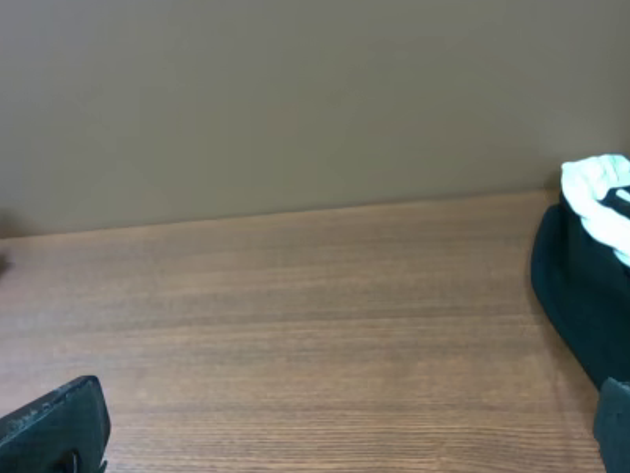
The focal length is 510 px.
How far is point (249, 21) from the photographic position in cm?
54.6

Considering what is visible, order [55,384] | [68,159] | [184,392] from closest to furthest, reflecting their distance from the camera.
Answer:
[184,392] < [55,384] < [68,159]

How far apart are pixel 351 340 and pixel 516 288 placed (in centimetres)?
15.0

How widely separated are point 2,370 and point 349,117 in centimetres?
41.7

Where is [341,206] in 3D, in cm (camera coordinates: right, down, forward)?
(3.5, -3.8, 64.6)

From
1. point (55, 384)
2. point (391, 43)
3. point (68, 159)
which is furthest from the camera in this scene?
point (68, 159)

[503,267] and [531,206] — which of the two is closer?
[503,267]

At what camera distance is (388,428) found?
326 mm

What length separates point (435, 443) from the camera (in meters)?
0.308

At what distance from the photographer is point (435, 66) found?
538 mm

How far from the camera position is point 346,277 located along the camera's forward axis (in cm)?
49.8

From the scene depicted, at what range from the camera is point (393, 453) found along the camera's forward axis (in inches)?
12.14

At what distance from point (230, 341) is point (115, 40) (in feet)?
1.220

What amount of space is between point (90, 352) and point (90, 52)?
341 mm

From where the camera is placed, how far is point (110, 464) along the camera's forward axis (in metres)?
0.349

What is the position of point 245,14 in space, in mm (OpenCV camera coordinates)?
(-73, -237, 543)

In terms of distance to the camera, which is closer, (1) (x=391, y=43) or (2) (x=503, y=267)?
(2) (x=503, y=267)

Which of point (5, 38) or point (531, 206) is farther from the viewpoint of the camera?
point (5, 38)

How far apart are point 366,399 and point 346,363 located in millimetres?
41

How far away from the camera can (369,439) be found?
0.321m

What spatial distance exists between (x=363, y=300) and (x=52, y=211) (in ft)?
1.601

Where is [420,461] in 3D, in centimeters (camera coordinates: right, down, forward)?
(6.3, 13.2, 30.0)

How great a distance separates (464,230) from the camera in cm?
53.4
